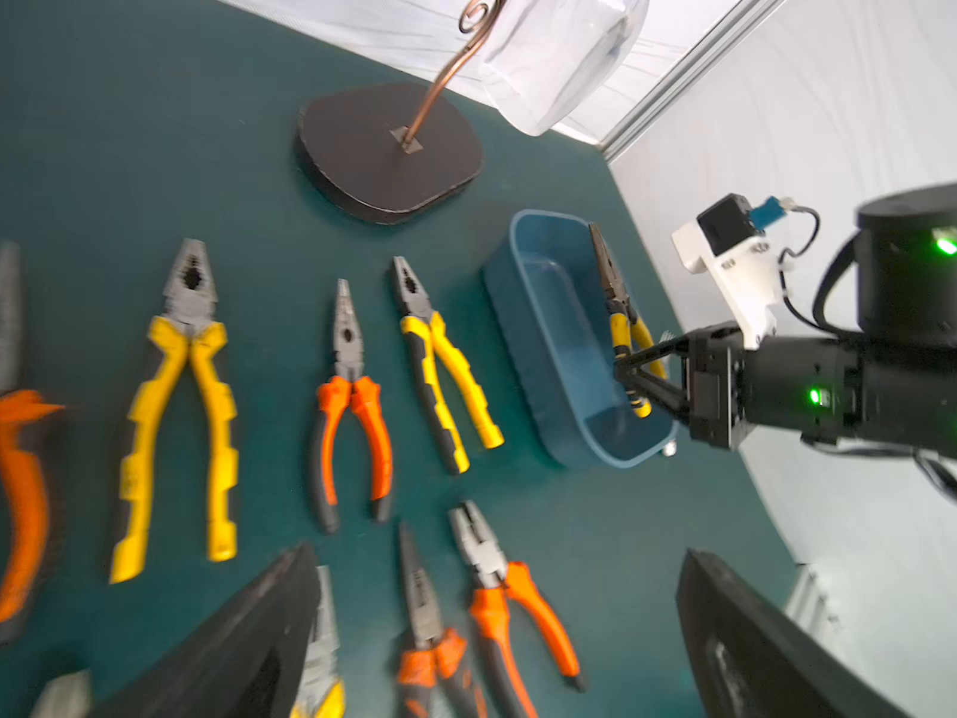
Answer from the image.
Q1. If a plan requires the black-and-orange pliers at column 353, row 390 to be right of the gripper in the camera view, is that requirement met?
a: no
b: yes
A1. a

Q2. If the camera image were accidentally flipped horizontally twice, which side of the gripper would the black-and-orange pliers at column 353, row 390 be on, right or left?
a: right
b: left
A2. b

